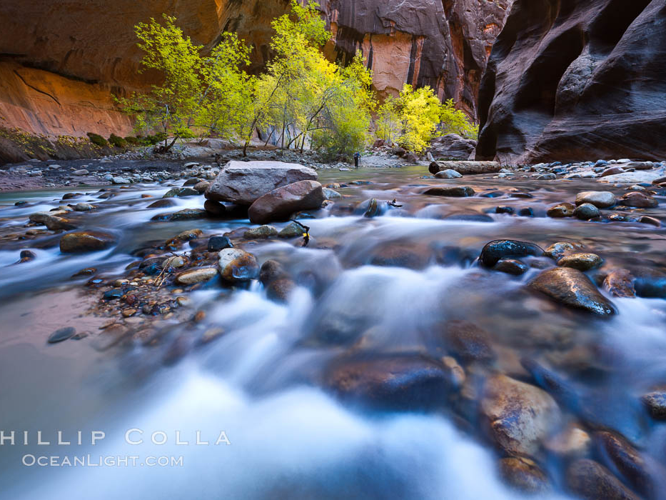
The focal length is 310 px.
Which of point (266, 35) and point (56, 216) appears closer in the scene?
point (56, 216)

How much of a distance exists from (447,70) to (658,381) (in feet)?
118

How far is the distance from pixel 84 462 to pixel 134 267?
1595mm

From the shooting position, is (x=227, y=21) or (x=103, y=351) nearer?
(x=103, y=351)

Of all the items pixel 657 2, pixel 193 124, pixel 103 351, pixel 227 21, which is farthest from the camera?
pixel 227 21

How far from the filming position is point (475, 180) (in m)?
6.81

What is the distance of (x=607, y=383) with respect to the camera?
3.88ft

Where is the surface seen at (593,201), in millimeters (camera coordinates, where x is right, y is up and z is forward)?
(2767, 515, 3426)

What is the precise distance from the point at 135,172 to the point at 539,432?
11359mm

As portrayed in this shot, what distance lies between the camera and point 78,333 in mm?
1507

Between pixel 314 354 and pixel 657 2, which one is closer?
pixel 314 354

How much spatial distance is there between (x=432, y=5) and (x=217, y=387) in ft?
117

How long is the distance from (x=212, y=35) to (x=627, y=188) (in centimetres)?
1930

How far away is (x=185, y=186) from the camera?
20.3ft

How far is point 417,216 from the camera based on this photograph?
3641 millimetres

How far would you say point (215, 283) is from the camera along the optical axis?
79.7 inches

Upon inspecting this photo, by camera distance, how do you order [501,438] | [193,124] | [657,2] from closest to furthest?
[501,438] → [657,2] → [193,124]

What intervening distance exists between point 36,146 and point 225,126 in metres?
6.50

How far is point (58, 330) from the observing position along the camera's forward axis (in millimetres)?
1539

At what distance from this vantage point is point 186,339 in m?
1.54

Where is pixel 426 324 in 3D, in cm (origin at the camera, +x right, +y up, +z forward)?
(48, -39, 163)

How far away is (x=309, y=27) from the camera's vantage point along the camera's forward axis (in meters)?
15.3

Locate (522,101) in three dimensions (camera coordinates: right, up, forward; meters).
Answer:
(6.51, 5.13, 10.95)
